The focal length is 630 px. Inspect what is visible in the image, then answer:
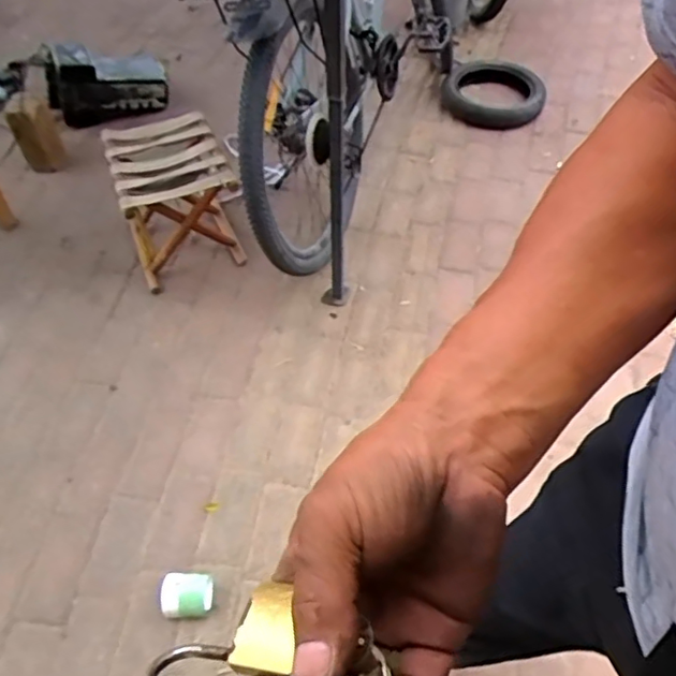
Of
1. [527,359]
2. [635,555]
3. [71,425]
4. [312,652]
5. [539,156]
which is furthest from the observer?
[539,156]

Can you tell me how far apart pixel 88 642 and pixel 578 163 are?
3.873 feet

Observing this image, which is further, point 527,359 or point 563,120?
point 563,120

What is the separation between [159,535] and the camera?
4.075ft

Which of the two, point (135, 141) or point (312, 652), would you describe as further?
point (135, 141)

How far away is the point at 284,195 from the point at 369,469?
4.876 ft

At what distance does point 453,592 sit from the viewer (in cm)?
26.8

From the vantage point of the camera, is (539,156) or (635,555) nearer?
(635,555)

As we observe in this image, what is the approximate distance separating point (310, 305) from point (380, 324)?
18.4 cm

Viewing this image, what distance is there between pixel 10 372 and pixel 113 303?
0.280 m

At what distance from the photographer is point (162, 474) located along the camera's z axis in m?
1.329

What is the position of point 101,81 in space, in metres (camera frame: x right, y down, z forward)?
(-0.718, -0.780, 1.921)

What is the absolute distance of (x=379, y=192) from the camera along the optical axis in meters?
1.814

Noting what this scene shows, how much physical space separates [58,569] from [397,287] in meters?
1.000

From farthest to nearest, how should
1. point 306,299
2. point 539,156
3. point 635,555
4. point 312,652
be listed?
point 539,156, point 306,299, point 635,555, point 312,652

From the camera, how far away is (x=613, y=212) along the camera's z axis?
302 mm

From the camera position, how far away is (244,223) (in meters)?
1.742

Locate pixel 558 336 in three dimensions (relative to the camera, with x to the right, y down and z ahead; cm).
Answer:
(10.1, -0.1, 28.9)

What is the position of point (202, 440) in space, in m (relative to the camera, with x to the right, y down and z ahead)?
(-0.290, 0.219, 1.351)

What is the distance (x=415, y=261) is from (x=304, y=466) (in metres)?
0.641

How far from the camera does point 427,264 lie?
1671 mm

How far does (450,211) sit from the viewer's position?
1.843m

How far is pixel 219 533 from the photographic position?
1223mm
